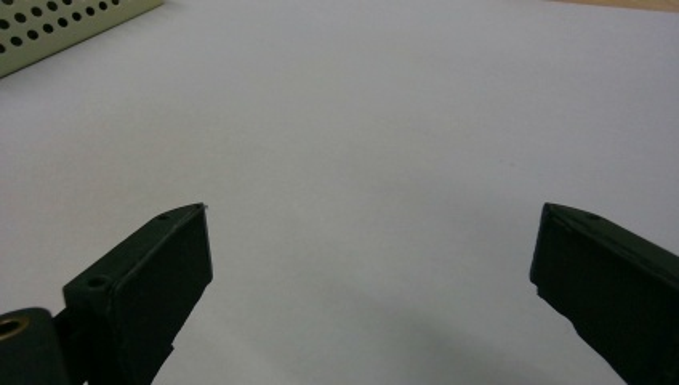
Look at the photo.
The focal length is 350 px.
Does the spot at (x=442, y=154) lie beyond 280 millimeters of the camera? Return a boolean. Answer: False
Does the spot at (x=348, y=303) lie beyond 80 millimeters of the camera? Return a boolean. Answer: True
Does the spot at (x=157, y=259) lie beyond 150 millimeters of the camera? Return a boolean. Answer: False
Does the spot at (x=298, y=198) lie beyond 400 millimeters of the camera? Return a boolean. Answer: False
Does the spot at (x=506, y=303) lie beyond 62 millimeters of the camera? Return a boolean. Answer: True
